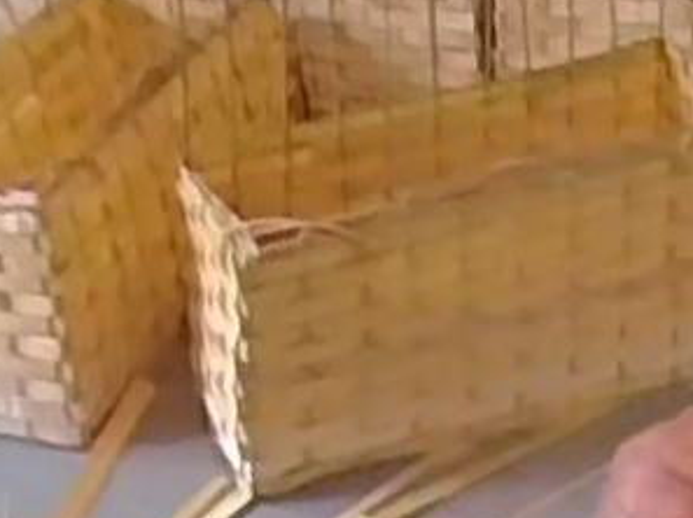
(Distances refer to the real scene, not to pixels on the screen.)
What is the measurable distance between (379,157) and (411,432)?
242 millimetres

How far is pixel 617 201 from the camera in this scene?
118.8cm

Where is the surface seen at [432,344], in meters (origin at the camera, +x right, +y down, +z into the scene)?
(0.062, 0.061, 1.199)

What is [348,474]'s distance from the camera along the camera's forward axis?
1.218m

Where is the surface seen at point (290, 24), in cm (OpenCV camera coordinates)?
(-5.3, -22.4, 160.3)

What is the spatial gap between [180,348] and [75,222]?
19.3 centimetres

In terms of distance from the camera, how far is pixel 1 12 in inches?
66.17

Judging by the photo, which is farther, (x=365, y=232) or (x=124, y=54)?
(x=124, y=54)

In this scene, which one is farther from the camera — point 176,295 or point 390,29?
point 390,29

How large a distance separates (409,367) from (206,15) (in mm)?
485

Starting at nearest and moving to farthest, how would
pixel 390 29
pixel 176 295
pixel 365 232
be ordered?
1. pixel 365 232
2. pixel 176 295
3. pixel 390 29

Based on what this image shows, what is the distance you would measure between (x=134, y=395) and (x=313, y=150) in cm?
24.9

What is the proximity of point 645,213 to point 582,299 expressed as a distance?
7.9 centimetres

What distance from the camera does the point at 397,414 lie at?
3.987ft

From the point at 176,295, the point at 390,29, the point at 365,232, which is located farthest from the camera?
the point at 390,29

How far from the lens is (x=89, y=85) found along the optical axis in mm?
1618

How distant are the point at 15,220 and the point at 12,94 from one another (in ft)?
1.022

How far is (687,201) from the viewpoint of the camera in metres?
1.205

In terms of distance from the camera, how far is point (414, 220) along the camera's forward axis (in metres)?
1.148

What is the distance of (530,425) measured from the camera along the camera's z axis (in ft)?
4.065

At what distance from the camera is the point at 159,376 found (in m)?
1.392

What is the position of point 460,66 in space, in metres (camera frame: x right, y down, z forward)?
(0.105, -0.176, 1.528)
